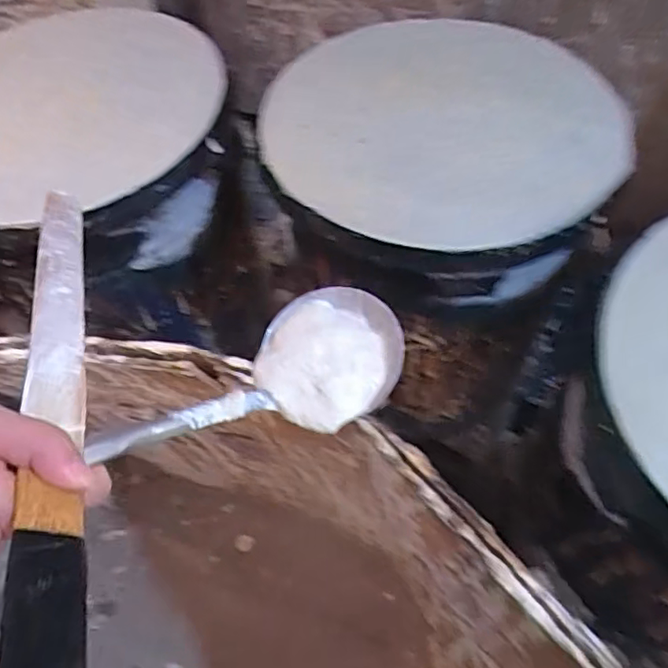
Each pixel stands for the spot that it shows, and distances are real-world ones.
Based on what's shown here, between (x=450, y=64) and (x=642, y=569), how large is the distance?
0.559 m

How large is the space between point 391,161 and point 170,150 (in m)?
0.234

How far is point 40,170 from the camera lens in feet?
2.140

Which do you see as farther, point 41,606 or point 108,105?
point 108,105

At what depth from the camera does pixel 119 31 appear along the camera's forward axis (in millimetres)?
823

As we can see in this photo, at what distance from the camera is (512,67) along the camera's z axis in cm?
70.1

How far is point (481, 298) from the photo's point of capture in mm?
607

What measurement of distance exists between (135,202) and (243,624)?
0.937m

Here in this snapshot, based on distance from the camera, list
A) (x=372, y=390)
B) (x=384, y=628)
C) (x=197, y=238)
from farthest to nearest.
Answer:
(x=384, y=628) > (x=197, y=238) > (x=372, y=390)

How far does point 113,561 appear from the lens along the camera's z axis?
4.228 feet

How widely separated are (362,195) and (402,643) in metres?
0.917

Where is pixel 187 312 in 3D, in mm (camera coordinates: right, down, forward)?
(-202, -30, 839)

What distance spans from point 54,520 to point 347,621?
108.3 centimetres

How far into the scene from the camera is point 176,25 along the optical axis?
2.651ft

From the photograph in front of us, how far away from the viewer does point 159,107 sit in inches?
25.87

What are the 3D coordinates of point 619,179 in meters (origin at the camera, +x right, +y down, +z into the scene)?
(0.274, -0.149, 0.585)

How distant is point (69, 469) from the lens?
261mm

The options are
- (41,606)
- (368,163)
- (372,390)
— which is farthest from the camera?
(368,163)

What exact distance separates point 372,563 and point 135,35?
3.301 ft

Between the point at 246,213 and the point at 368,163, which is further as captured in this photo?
the point at 246,213

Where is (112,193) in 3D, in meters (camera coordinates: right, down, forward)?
(-0.230, -0.146, 0.633)

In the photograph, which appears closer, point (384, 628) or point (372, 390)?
point (372, 390)

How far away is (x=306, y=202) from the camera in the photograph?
592 millimetres
